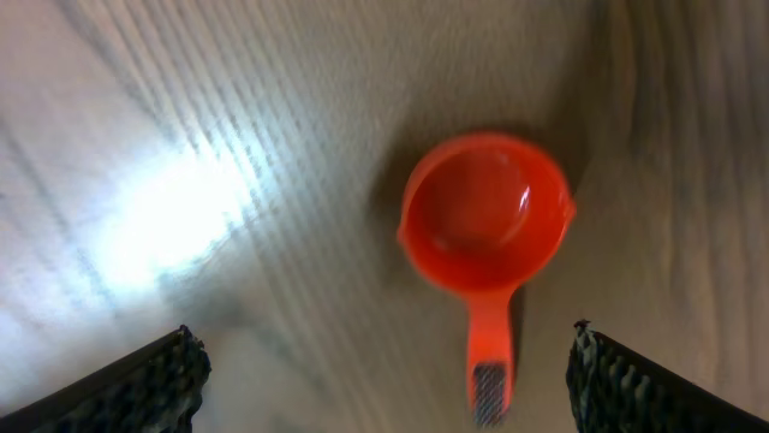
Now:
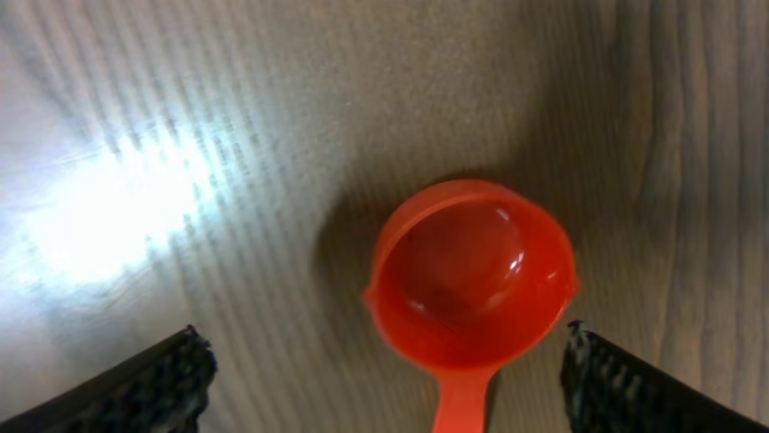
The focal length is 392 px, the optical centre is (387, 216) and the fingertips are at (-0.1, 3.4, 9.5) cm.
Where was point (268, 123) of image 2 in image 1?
[306, 109]
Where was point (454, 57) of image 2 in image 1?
[451, 33]
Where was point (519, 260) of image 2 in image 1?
[525, 195]
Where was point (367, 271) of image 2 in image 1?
[400, 220]
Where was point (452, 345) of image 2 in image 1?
[476, 272]
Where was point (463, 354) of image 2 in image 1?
[485, 279]
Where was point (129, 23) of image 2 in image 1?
[194, 45]
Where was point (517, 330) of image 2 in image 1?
[529, 253]
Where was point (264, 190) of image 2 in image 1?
[310, 163]
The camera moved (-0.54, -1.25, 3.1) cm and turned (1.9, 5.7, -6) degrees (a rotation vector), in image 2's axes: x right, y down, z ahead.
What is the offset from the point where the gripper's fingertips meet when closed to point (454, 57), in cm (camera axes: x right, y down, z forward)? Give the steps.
Match in image 1: (451, 33)
Lens distortion: small
With the camera's turn undone = (451, 33) rotated by (-1.9, -5.7, 6) degrees = (428, 56)
Disparity in x = 428 - 454 = -26 px
Pixels from centre = 428 - 387 = 41 px
Depth = (focal length * move right - pixels from centre * move ahead) / disparity = (392 * (-0.54) - 41 * 3.1) / (-26) = (-211.68 - 127.1) / (-26) = -338.78 / (-26) = 13.0 cm
Right of the camera = (x - centre x) * depth / focal length = (454 - 387) * 13.0 / 392 = 2.2 cm
Down from the camera = (y - centre y) * depth / focal length = (57 - 216) * 13.0 / 392 = -5.3 cm
Offset = (right, down, depth) - fingertips = (2.2, -5.3, 13.0) - (-0.1, 3.4, 9.5) = (2.3, -8.7, 3.5) cm
Would the fingertips close on that exact spot? no
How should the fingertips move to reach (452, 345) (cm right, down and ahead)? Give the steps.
Match in image 1: (476, 272)
Lens distortion: small
With the camera's turn undone = (476, 272) rotated by (-1.9, -5.7, 6) degrees = (429, 291)
Disparity in y = 291 - 345 = -54 px
Pixels from centre = 291 - 216 = 75 px
Depth = (focal length * move down - pixels from centre * move ahead) / disparity = (392 * (-1.25) - 75 * 3.1) / (-54) = (-490 - 232.5) / (-54) = -722.5 / (-54) = 13.4 cm
Right of the camera = (x - centre x) * depth / focal length = (452 - 387) * 13.4 / 392 = 2.2 cm
Down from the camera = (y - centre y) * depth / focal length = (345 - 216) * 13.4 / 392 = 4.4 cm
Offset = (right, down, depth) - fingertips = (2.2, 4.4, 13.4) - (-0.1, 3.4, 9.5) = (2.3, 1.0, 3.9) cm
Would the fingertips close on that exact spot? no
